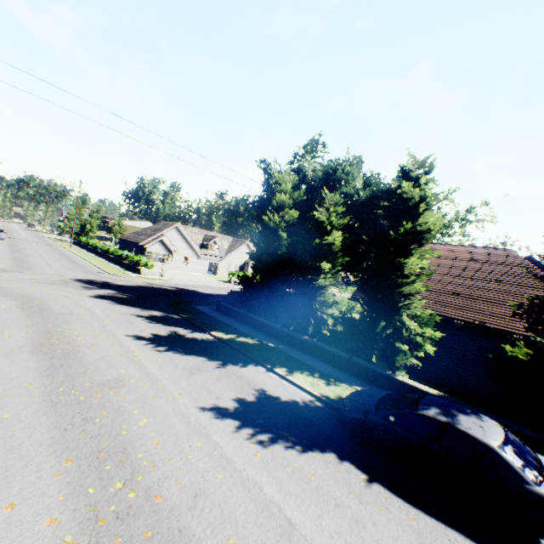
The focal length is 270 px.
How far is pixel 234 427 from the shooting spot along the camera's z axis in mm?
7227

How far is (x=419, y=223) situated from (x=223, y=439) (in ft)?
37.1

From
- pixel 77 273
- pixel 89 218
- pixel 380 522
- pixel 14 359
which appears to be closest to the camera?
pixel 380 522

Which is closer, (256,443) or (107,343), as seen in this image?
(256,443)

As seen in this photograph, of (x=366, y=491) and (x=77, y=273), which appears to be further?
(x=77, y=273)

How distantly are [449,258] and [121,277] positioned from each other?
28397mm

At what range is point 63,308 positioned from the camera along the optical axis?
14430 millimetres

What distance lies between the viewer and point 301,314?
15.9 meters

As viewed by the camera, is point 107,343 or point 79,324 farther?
point 79,324

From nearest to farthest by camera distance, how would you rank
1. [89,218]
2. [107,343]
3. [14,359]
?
[14,359] → [107,343] → [89,218]

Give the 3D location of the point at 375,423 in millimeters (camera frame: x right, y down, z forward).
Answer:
(2763, 4059, 7277)

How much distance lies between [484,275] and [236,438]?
1555cm

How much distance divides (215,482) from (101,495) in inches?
78.3

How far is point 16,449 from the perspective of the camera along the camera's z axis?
17.5 ft

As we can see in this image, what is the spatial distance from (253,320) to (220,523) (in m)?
13.0

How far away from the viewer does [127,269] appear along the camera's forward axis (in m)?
34.3

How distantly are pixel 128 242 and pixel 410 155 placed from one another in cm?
4324

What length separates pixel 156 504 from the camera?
475cm

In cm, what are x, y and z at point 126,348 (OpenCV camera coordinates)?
(-587, 306, 1095)

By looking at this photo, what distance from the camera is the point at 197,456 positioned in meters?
5.99

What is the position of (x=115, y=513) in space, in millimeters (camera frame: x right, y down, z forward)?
(-2572, 3966, 4461)

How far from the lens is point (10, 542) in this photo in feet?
12.5

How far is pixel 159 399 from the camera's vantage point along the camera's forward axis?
7.89 m
